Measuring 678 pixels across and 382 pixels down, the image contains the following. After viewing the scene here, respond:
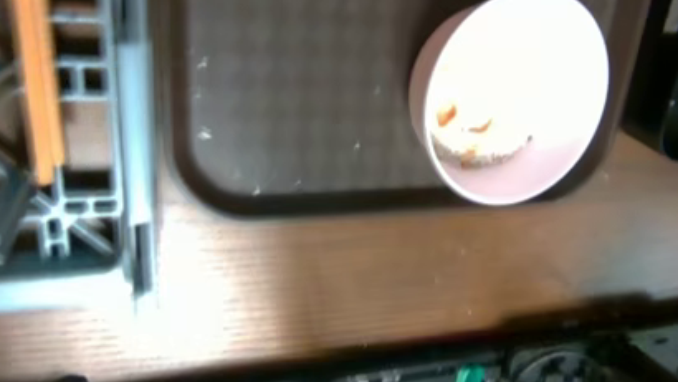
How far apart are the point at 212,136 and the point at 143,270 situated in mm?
104

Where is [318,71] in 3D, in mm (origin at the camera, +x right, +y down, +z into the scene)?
(-12, -66, 302)

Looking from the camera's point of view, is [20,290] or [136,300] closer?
[136,300]

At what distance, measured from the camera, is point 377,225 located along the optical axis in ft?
1.159

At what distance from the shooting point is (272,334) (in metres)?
0.354

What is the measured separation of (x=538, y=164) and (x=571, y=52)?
0.226 ft

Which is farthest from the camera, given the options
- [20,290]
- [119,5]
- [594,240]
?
[594,240]

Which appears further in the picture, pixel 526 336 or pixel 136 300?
pixel 526 336

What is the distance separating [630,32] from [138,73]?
0.321 m

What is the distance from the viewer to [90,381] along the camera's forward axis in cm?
32.1

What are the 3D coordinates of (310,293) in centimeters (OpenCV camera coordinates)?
(-1.9, 6.8, 35.3)

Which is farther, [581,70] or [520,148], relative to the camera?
[520,148]

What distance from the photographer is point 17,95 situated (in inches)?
9.91

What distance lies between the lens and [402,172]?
342 mm

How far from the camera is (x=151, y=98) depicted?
191mm

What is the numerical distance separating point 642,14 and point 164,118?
0.310m

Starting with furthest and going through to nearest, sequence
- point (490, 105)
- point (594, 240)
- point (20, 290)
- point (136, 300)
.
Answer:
point (594, 240), point (490, 105), point (20, 290), point (136, 300)

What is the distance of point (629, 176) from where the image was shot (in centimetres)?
41.5

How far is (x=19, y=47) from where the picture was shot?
9.23 inches

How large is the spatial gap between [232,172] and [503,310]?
0.800 feet

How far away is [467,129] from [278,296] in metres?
0.159

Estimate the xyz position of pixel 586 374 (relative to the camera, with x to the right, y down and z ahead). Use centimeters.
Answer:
(20.1, 14.9, 43.0)

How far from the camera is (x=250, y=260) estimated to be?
330mm
